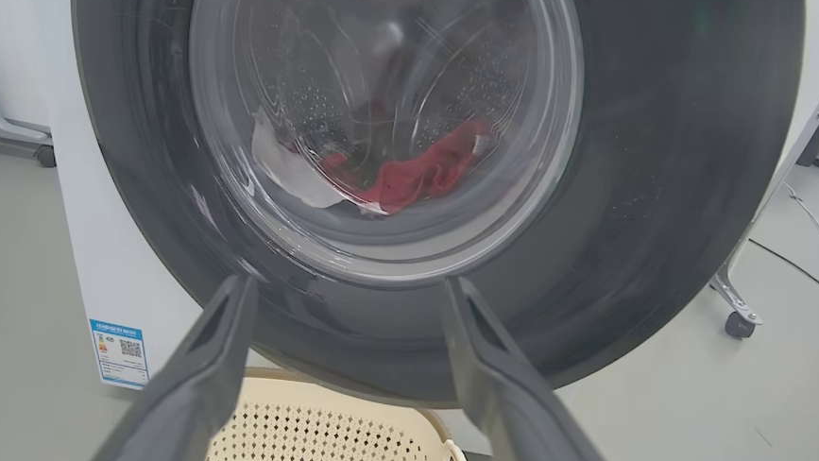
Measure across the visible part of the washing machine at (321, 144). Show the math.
Real size ≈ 50.5 cm
Edge pixels: (55, 144), (783, 144)
Size in the image = 783 − 55 = 728 px
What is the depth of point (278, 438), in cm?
51.2
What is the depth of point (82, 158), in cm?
40.3
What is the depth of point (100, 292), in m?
0.490
